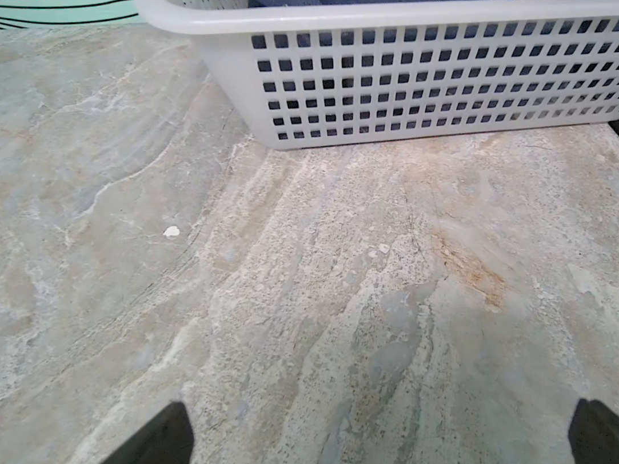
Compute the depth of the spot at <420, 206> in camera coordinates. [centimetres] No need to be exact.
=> 23 centimetres
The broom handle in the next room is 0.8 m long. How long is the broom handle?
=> 0.8 m
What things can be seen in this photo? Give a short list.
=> Plastic basket, stone-patterned surface, dark gripper tips, pale green striped item
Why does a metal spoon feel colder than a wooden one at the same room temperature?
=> Metal conducts heat away from your hand faster than wood does.
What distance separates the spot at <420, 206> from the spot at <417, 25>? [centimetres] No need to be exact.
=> 10 centimetres
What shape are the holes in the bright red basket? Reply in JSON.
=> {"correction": "the basket is white, not red", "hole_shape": "roughly square"}
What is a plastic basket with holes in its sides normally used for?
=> It is normally used for holding or carrying things such as laundry or household items.
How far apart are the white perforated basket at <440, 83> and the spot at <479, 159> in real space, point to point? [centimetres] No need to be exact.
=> 7 centimetres
